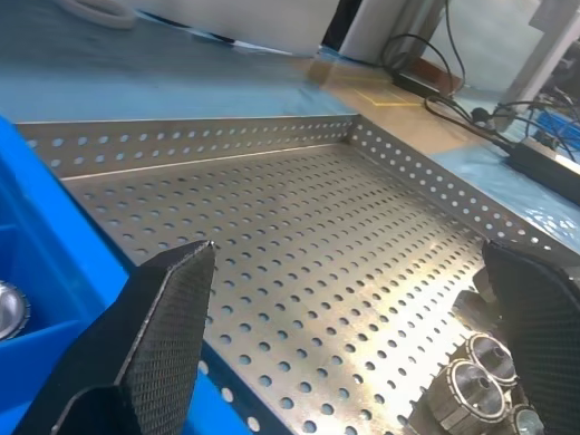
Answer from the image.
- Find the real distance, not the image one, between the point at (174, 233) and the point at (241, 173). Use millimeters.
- About 116 millimeters.
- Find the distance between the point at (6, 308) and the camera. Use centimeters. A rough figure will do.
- About 16 centimeters.
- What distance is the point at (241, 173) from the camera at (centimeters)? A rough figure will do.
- About 36 centimeters.
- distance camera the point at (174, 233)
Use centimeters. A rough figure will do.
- About 26 centimeters.
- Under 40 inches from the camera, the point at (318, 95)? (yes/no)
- Yes.
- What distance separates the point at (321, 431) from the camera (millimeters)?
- About 200 millimeters.
